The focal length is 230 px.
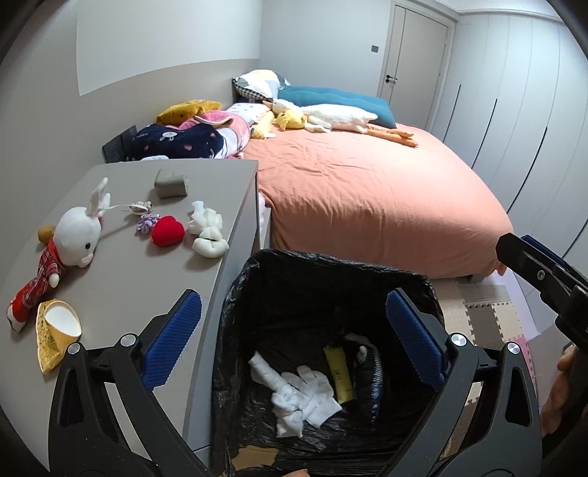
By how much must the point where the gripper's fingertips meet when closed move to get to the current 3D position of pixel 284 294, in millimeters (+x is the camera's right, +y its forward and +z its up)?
(-21, 270, -74)

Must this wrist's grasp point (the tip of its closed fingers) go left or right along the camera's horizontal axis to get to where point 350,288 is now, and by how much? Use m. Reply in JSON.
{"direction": "right", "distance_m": 0.099}

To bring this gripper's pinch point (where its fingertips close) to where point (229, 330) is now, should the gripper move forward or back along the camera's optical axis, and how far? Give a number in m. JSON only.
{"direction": "forward", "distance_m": 0.141}

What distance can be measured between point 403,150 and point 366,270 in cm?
132.9

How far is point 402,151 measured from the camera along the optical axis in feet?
4.381

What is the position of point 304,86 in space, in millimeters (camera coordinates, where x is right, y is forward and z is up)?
(79, 1847, 1408)

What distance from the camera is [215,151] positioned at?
612mm

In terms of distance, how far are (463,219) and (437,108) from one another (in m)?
2.586

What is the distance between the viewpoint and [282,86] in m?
1.808

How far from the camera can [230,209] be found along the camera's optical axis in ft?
1.095

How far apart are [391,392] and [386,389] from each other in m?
0.013

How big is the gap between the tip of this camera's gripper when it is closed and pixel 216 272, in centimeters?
15.3

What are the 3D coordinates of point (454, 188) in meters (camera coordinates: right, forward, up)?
(0.935, 1.084, 0.268)

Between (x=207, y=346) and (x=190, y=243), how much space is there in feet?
0.448

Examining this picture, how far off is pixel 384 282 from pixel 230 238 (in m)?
0.268

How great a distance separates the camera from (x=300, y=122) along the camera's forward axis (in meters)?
1.394

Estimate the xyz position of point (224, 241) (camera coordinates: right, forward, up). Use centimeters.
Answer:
(-8.8, 26.8, -0.9)

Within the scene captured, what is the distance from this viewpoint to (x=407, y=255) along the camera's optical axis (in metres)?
0.994

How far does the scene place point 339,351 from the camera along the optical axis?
17.51 inches

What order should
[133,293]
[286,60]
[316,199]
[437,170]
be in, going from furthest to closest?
1. [286,60]
2. [437,170]
3. [316,199]
4. [133,293]

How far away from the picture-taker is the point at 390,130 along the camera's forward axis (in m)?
1.555

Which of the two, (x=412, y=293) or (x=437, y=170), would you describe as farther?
(x=437, y=170)

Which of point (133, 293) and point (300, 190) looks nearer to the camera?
point (133, 293)

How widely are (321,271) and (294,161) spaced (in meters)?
0.811

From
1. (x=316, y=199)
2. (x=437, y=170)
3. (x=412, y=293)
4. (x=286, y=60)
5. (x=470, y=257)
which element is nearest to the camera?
(x=412, y=293)

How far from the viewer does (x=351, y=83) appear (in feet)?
7.912

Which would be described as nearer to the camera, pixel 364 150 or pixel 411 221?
pixel 411 221
